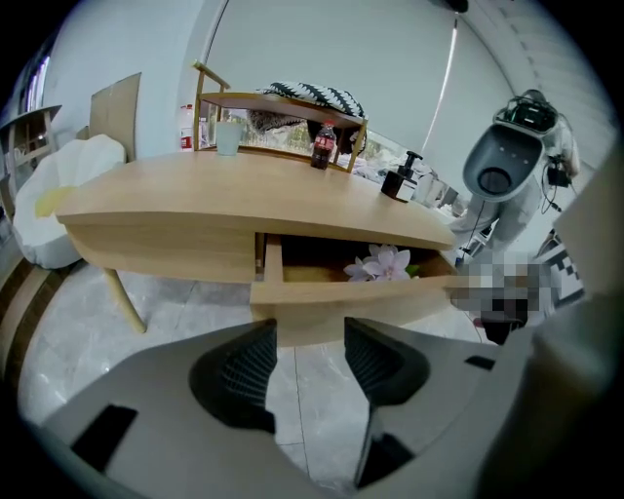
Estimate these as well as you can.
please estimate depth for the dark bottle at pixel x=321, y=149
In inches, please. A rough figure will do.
Close to 16 inches.
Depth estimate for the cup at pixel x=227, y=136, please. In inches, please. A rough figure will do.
It's 13 inches away.
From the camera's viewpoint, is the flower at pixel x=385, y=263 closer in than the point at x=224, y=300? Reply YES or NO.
YES.
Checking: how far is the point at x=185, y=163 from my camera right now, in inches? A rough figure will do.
Roughly 10 inches from the viewpoint.
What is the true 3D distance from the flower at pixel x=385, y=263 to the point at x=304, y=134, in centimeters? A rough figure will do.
roughly 92 centimeters
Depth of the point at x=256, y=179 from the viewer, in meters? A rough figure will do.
Depth: 0.21 meters.
